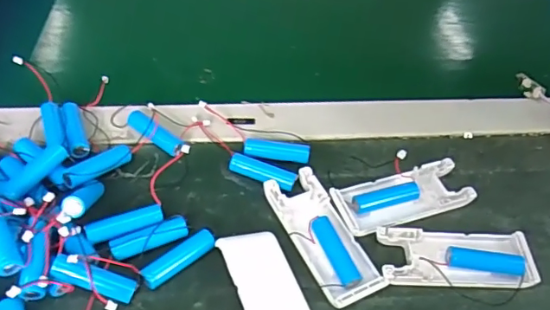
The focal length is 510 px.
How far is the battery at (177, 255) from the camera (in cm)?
33.2
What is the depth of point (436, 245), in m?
0.345
